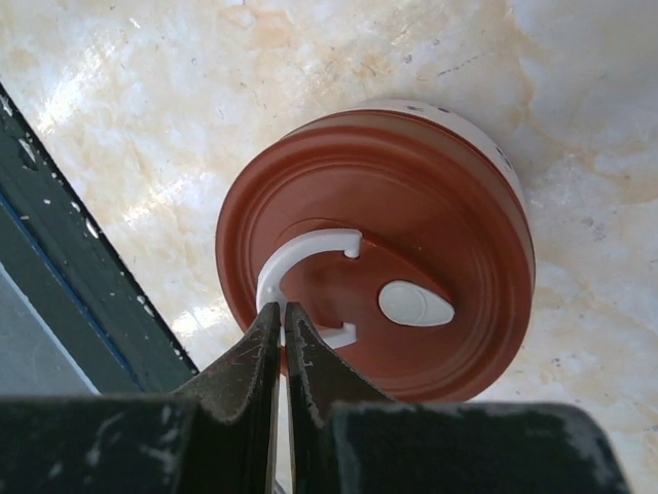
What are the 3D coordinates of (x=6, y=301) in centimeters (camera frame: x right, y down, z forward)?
(-27.5, 4.6, 35.7)

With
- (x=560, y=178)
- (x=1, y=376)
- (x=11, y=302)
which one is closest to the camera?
(x=560, y=178)

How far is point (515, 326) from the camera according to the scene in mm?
143

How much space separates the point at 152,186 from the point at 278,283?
142mm

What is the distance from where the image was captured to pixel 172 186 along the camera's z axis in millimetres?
251

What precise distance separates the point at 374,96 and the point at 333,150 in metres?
0.065

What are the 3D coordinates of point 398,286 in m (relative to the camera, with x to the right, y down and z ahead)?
(0.023, 0.013, 0.149)

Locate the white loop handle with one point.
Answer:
[303, 247]

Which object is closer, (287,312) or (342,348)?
(287,312)

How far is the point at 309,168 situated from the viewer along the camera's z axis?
0.145 m

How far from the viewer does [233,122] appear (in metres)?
0.220

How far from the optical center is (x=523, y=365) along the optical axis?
22.3 cm

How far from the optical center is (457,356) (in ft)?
0.505

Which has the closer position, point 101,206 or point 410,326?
point 410,326

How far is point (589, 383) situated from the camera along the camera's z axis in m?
0.215

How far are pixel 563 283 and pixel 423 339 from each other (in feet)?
0.274

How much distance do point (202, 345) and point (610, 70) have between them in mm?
266

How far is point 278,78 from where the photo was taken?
20.3 cm
